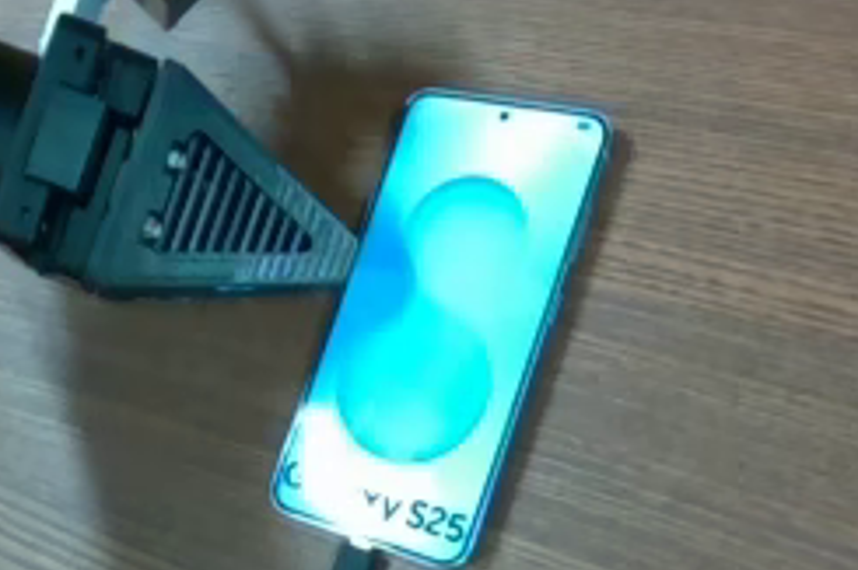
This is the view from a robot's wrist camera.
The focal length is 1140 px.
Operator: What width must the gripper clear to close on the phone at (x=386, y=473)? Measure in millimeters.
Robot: 67 millimeters.
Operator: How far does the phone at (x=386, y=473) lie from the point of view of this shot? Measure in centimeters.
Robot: 35.1 centimeters.
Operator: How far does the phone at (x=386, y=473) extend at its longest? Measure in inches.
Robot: 5.8 inches.
